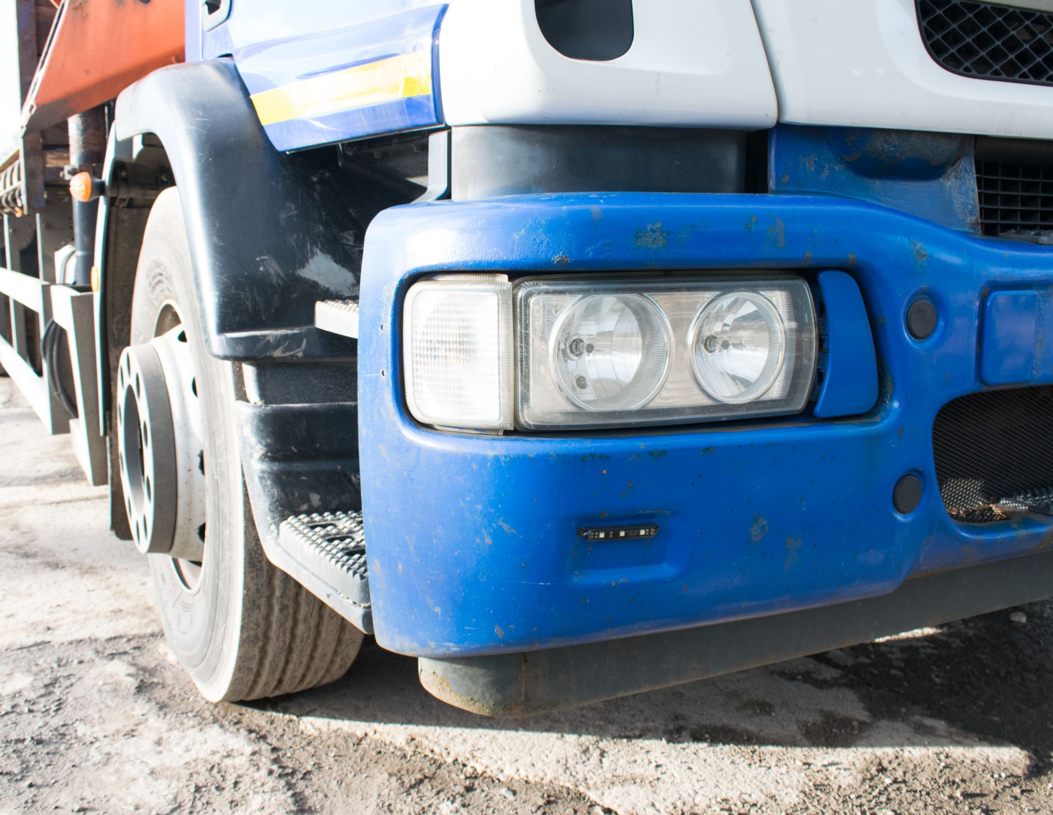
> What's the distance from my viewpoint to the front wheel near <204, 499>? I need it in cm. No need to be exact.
280
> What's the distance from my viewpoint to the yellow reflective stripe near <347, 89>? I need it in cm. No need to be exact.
221
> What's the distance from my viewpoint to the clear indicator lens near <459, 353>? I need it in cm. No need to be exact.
193
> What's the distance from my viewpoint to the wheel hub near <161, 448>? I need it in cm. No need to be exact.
282
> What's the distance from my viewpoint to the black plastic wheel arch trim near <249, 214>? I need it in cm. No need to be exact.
239
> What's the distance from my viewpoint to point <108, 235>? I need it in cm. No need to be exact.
325
